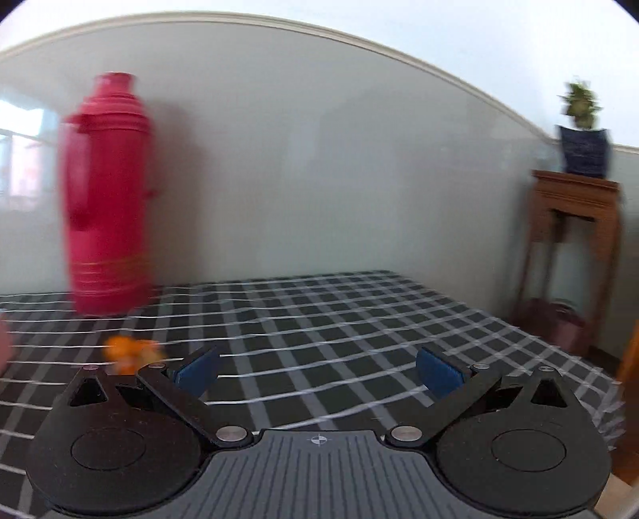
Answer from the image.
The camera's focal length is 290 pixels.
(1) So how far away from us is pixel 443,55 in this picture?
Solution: It's 60.8 cm away.
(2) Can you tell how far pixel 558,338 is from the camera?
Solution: Depth: 68.3 cm.
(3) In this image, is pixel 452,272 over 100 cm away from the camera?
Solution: No.
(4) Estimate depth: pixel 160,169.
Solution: Pixel 160,169 sits about 45.5 cm away.
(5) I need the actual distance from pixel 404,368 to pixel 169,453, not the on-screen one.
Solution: That's roughly 27.9 cm.
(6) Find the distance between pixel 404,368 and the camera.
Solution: 28.9 cm.
